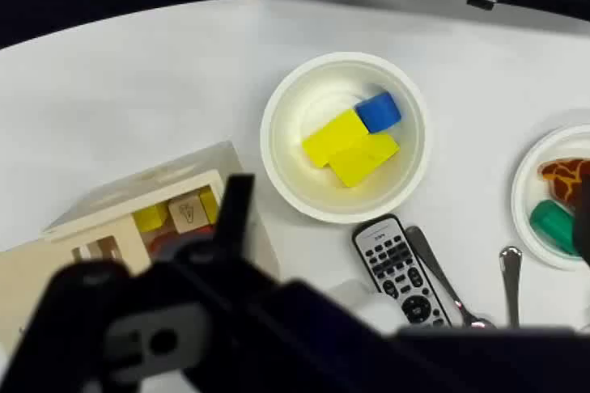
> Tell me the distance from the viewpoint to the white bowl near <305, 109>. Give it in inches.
22.8 inches from the camera.
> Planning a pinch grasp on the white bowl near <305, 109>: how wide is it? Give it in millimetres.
About 149 millimetres, judging by the image.
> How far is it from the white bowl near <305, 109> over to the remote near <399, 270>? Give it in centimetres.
It's about 18.2 centimetres.
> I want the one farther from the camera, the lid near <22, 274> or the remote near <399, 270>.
The more distant is the remote.
